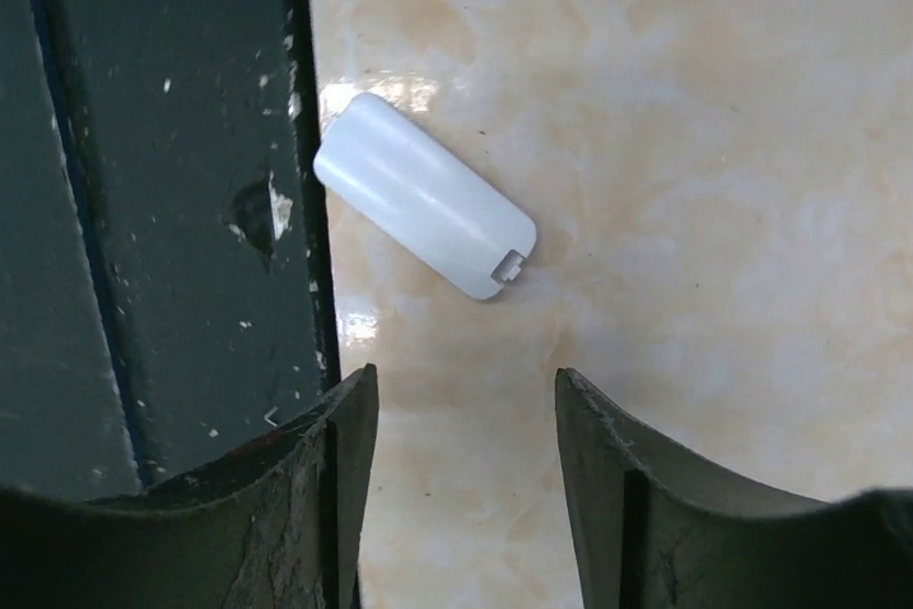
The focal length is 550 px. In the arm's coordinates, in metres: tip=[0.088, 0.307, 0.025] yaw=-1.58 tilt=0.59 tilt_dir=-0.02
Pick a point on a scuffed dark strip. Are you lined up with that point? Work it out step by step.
Scuffed dark strip: pixel (169, 227)
Going straight down, the gripper lands at: (466, 360)
Offset right in the picture: about -0.082 m
Offset up in the picture: about 0.039 m
Picture right, in the arm's axes = (cos(yaw), sin(yaw)) = (cos(-1.58), sin(-1.58)) = (-0.009, -1.000)
Picture up, in the arm's axes = (-sin(yaw), cos(yaw)) = (1.000, -0.009)
Move = offset right * picture right + offset up * picture up = -0.082 * (-0.009, -1.000) + 0.039 * (1.000, -0.009) = (0.040, 0.082) m
New position = tip + move = (0.088, 0.307) + (0.040, 0.082) = (0.128, 0.389) m
Length of the move = sqrt(0.040^2 + 0.082^2) = 0.091 m
Lined up (within 0.02 m)? 0.091 >= 0.02, so no
